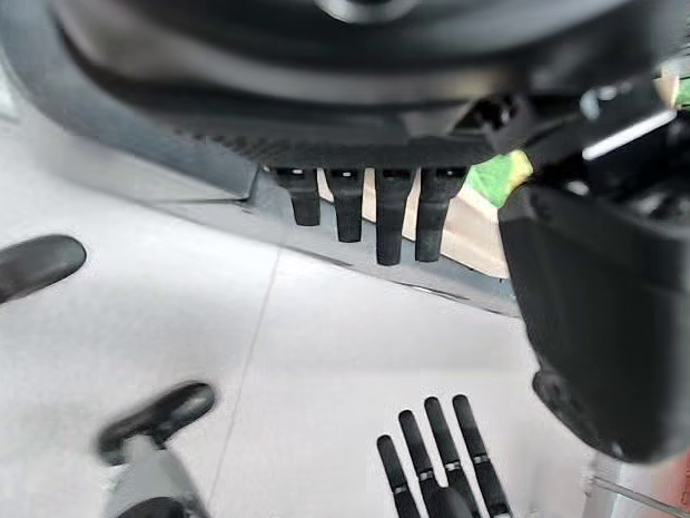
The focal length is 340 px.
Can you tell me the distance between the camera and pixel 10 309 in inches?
18.00

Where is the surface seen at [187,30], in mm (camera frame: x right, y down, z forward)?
(-19, -28, 44)

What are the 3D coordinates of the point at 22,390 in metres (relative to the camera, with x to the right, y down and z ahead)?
(-0.436, 0.178, 0.468)

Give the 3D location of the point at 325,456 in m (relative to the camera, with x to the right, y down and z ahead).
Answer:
(-0.044, 0.463, 0.772)

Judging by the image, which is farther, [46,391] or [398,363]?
[398,363]

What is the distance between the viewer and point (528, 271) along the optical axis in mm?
72

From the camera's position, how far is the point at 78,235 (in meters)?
0.494

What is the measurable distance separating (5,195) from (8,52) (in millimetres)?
418

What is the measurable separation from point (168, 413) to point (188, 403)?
31 mm

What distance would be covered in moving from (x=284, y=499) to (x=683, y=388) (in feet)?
2.750

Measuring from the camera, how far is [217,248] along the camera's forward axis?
0.596m

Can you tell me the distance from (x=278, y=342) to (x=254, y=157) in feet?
2.083

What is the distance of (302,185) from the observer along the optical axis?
11.8 centimetres

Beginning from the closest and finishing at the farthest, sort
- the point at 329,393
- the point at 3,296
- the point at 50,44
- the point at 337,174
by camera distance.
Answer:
the point at 337,174, the point at 50,44, the point at 3,296, the point at 329,393

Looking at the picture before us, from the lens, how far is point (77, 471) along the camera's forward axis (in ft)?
1.650

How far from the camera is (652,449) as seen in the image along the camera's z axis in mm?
61

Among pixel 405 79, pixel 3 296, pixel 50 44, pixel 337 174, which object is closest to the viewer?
pixel 405 79

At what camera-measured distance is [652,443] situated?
60 mm

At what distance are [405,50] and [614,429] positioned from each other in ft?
0.272

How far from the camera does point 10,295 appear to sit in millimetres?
450

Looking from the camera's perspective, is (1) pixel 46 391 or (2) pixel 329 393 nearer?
(1) pixel 46 391

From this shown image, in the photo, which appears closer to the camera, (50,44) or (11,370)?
(50,44)

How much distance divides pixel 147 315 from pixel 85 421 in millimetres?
172
